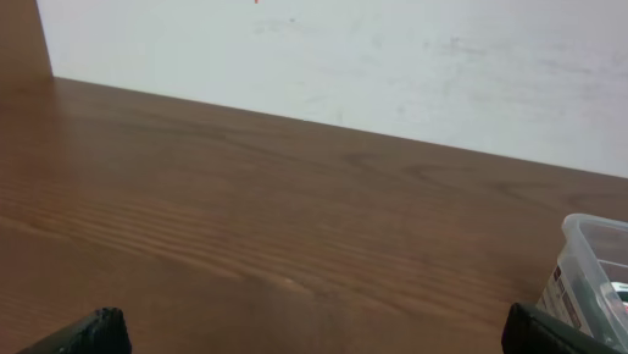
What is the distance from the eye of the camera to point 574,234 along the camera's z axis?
0.268 metres

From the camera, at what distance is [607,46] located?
50.7 centimetres

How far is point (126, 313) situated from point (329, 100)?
42.1cm

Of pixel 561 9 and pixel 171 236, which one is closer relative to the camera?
pixel 171 236

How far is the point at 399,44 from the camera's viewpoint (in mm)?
551

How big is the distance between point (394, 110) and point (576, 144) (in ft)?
0.866

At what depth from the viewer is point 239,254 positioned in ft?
1.167

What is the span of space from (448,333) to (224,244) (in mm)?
205

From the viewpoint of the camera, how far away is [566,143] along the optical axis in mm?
575

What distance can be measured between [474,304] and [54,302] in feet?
1.099

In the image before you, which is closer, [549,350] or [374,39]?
[549,350]

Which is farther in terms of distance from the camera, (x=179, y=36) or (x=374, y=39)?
(x=179, y=36)

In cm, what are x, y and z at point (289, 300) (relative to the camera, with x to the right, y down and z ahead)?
(-2.0, 10.0, 31.6)

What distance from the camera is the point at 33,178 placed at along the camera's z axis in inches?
16.56

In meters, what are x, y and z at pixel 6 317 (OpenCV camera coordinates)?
(-0.218, 0.100, 0.272)

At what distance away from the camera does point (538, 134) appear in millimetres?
576

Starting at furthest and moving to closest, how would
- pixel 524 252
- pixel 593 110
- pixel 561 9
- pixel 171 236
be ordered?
pixel 593 110, pixel 561 9, pixel 524 252, pixel 171 236

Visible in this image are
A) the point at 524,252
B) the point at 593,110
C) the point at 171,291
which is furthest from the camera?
the point at 593,110

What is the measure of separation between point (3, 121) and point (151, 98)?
20.5 cm

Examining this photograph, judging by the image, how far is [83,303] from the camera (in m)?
0.290

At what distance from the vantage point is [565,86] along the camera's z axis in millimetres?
538

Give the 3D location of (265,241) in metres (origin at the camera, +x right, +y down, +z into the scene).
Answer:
(-0.047, 0.061, 0.376)

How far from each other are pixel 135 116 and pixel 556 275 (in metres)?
0.555
